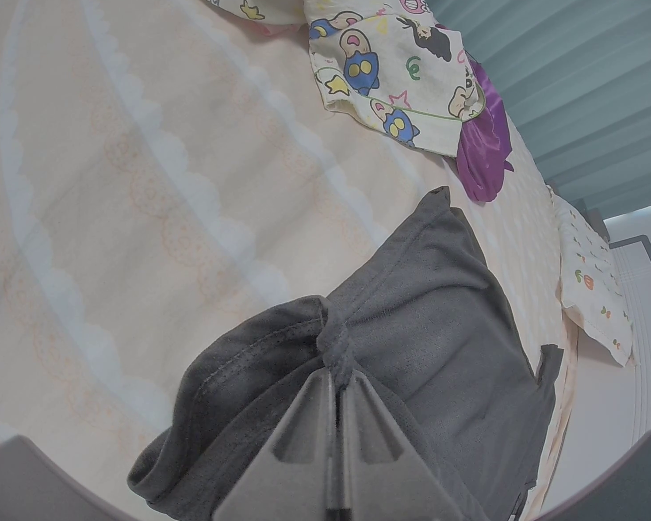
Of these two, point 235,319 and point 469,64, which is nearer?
point 235,319

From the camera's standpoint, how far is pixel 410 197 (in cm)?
17.5

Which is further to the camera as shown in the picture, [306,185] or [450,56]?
[450,56]

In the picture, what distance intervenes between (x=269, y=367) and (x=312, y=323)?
27mm

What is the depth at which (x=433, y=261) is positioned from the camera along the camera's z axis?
0.509 feet

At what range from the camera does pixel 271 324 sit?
95 mm

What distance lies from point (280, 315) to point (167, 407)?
64mm

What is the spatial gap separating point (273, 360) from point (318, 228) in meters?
0.073

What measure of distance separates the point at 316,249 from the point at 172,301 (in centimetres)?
7.6

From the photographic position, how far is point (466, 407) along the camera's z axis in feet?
0.488

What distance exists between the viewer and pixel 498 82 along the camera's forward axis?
2.740 ft

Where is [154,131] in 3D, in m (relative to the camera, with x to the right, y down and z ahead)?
(-0.089, -0.066, 0.093)

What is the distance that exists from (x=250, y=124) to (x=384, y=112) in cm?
12.4

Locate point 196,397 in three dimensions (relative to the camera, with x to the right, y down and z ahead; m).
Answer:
(-0.052, 0.055, 0.078)

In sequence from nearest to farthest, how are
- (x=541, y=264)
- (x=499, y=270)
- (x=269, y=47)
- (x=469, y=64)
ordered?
1. (x=269, y=47)
2. (x=469, y=64)
3. (x=499, y=270)
4. (x=541, y=264)

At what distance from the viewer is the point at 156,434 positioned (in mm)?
70

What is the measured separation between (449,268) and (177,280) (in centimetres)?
17.3

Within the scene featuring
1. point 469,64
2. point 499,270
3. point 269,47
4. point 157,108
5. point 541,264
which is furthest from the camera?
point 541,264

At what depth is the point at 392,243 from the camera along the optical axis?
0.149 metres

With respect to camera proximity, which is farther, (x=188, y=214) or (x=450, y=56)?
(x=450, y=56)

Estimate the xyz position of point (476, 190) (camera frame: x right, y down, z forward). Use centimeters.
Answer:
(17.4, -8.0, 22.8)

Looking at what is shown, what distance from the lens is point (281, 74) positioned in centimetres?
13.9

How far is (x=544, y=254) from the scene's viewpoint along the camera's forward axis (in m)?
0.409
